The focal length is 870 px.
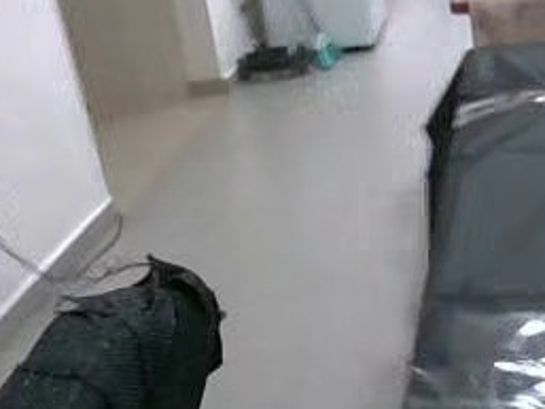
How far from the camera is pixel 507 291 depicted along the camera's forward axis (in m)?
0.431

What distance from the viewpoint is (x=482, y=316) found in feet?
1.359

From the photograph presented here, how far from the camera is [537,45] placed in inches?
34.90

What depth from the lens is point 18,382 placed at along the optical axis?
0.260 ft

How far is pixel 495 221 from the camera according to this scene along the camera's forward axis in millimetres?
512
